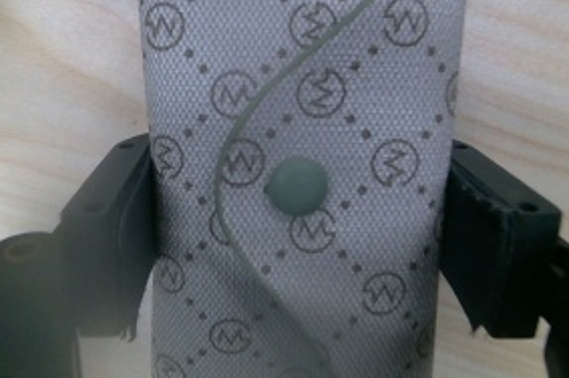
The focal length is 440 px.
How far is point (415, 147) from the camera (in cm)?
6.7
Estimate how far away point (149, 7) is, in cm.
6.8
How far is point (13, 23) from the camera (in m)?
0.110
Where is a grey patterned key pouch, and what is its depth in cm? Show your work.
Location: (300, 47)
Opposite edges: (151, 150), (449, 150)
Size in pixels = 449 - 151 = 298 px
Real size ≈ 4.8 cm
Distance = focal length · real size / size in pixels = 440 · 4.8 / 298 = 7.1 cm
